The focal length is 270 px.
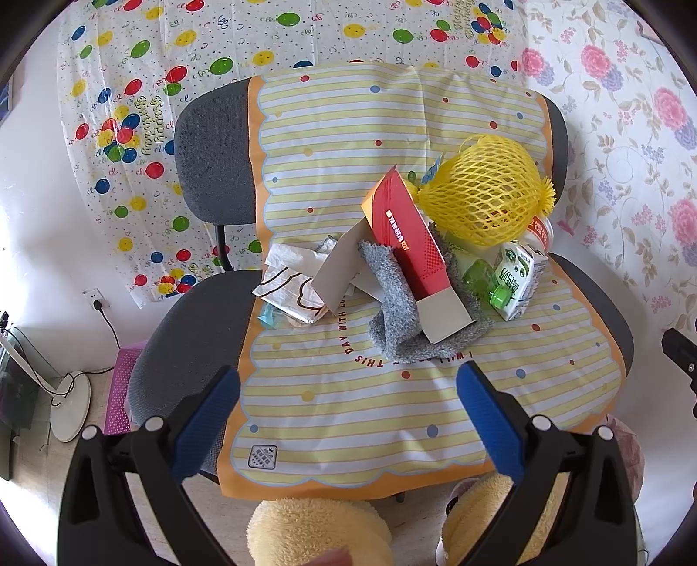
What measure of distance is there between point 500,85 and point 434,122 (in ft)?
0.647

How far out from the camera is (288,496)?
8.24 inches

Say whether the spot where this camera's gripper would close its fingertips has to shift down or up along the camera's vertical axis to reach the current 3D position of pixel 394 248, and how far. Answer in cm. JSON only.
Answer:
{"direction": "up", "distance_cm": 8.9}

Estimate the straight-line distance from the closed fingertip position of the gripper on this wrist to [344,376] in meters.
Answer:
0.181

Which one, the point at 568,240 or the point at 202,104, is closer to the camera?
the point at 202,104

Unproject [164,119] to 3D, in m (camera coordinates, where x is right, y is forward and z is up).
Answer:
(-0.425, 0.411, 0.403)

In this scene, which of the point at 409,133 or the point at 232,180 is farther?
the point at 232,180

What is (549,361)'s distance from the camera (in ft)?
0.929

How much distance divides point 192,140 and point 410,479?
611 millimetres

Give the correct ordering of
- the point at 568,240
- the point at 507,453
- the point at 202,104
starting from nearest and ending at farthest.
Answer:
the point at 507,453 → the point at 202,104 → the point at 568,240

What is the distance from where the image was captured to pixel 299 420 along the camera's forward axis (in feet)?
0.867

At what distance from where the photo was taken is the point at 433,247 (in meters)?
0.273

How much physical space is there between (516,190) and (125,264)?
95.0 cm

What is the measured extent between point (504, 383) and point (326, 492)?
0.770 feet

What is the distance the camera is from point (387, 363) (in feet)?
0.981

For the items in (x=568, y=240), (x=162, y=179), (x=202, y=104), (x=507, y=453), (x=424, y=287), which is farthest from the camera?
(x=568, y=240)

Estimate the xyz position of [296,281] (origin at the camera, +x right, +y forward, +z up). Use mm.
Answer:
(-79, 405, 17)

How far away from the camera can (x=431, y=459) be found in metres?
0.234

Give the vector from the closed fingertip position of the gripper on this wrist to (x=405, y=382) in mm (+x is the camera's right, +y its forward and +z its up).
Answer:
(63, 146, -63)

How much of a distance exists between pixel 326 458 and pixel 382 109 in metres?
0.474

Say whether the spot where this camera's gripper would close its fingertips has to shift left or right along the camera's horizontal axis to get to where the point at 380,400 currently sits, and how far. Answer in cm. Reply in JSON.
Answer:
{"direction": "right", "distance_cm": 3.4}

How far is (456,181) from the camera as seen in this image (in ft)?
1.063

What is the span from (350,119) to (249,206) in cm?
23.2

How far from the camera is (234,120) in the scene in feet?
1.201

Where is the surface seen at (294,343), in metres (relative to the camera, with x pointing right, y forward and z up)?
(-0.071, 0.348, -0.067)

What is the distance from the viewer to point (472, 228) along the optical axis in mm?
326
